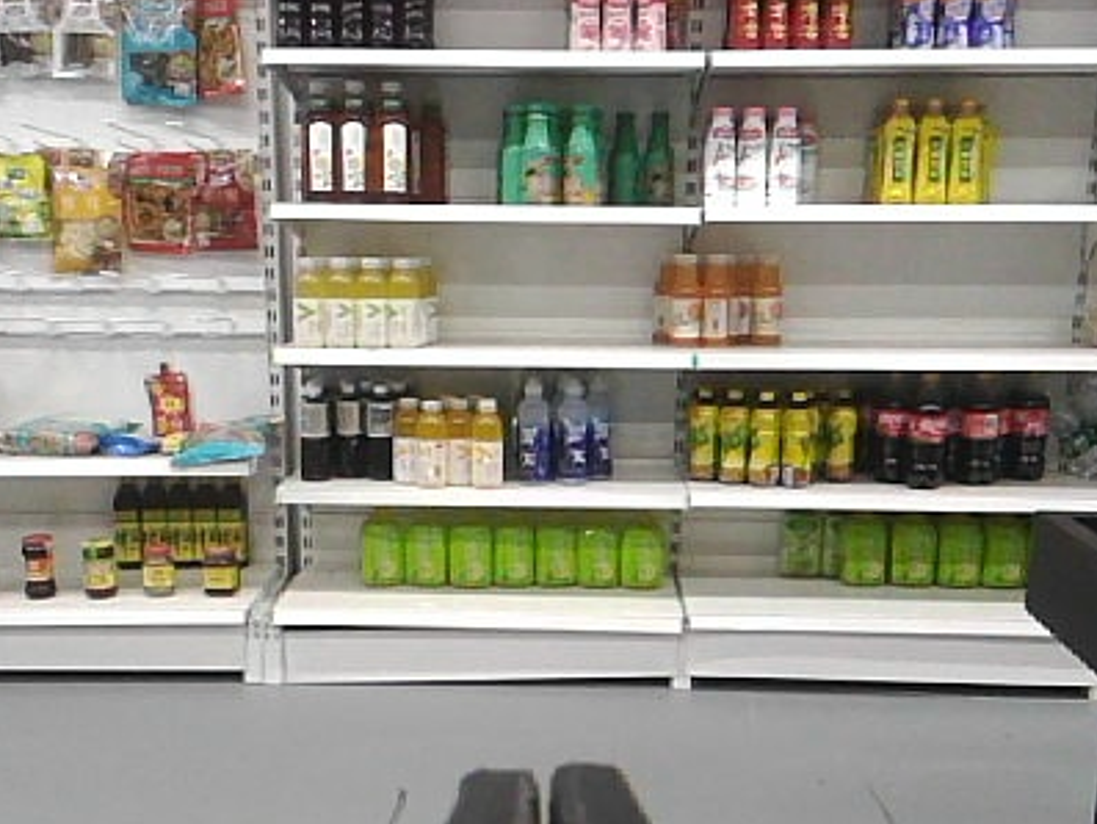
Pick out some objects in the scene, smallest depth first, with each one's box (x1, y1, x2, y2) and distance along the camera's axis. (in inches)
1. white shelf: [263, 47, 707, 77]; 104.2 in
2. yellow bottle: [948, 100, 989, 205]; 106.5 in
3. yellow bottle: [912, 100, 953, 205]; 106.7 in
4. yellow bottle: [876, 97, 917, 205]; 107.2 in
5. white shelf: [276, 481, 688, 512]; 111.9 in
6. green bottle: [608, 111, 644, 205]; 114.1 in
7. small glass jar: [22, 534, 55, 600]; 114.3 in
8. green bottle: [641, 111, 677, 207]; 114.9 in
9. small glass jar: [83, 539, 119, 600]; 115.2 in
10. small glass jar: [141, 542, 177, 597]; 115.8 in
11. white shelf: [274, 570, 683, 636]; 116.0 in
12. small glass jar: [202, 545, 243, 597]; 116.1 in
13. snack bag: [44, 149, 124, 274]; 117.3 in

